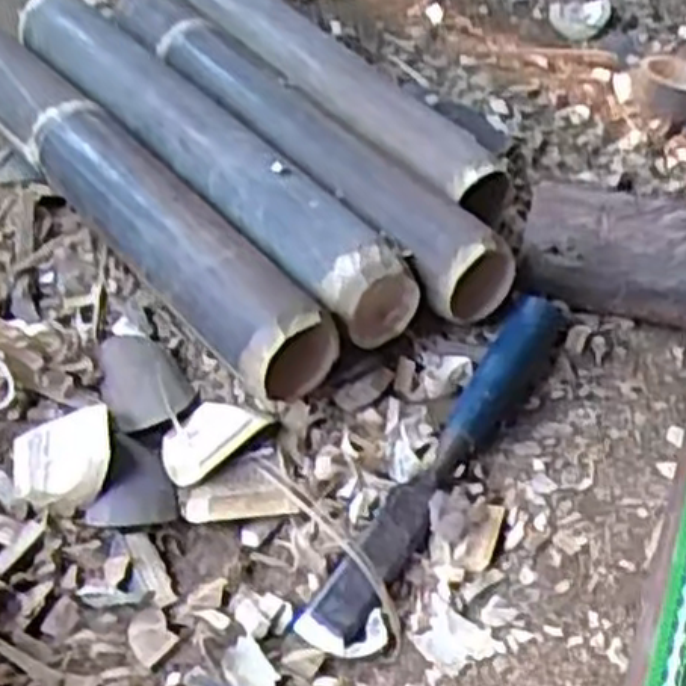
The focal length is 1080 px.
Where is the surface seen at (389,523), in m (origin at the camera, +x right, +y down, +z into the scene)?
(0.022, 0.086, 0.511)

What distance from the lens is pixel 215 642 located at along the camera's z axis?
462mm

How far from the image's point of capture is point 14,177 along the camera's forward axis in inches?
27.53

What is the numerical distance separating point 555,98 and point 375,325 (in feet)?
1.02

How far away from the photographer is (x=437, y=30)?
875 mm

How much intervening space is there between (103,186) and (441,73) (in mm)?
304

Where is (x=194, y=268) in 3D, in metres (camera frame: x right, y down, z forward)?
(-0.075, -0.037, 0.555)

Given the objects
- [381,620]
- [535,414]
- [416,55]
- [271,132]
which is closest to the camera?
[381,620]

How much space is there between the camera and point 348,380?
56.6 centimetres

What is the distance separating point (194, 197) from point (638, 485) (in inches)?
11.17

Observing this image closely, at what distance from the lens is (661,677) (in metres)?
0.36

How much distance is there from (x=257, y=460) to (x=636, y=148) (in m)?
0.37

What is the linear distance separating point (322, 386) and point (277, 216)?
94 mm

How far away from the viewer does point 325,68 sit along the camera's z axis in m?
0.71

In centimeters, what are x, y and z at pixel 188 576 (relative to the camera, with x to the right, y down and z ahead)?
(-7.2, 10.8, 50.2)

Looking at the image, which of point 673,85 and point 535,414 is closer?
point 535,414

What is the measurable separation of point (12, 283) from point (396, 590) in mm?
279

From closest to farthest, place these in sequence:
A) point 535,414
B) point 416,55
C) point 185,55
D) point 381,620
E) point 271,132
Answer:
point 381,620 → point 535,414 → point 271,132 → point 185,55 → point 416,55

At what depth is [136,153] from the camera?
637mm

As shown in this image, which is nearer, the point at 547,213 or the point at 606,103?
the point at 547,213

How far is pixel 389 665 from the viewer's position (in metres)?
0.46

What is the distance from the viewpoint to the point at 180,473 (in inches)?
20.86

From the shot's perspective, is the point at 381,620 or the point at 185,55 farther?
the point at 185,55
